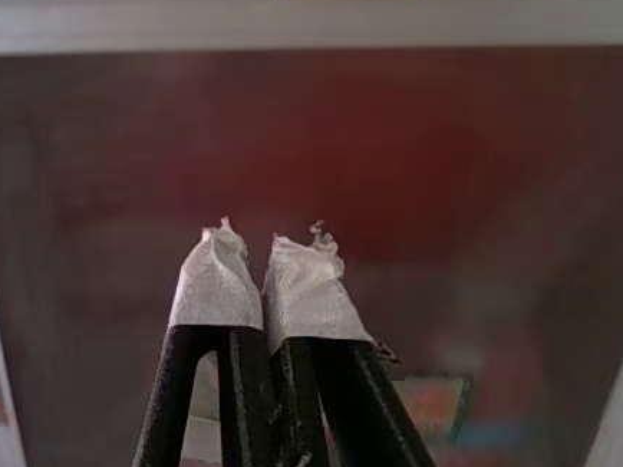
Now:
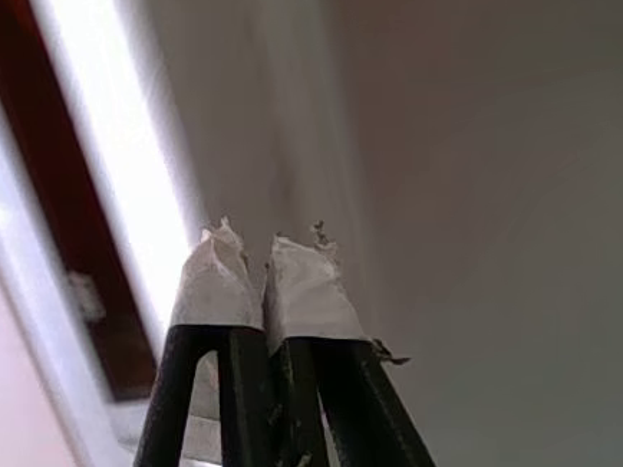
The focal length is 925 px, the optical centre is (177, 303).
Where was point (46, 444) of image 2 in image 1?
out of view
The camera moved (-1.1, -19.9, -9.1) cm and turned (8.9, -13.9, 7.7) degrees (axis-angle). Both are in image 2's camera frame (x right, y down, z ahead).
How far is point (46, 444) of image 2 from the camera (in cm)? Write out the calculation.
Same point in image 1: out of view, so can't triangulate
Estimated depth ≈ 106.7 cm
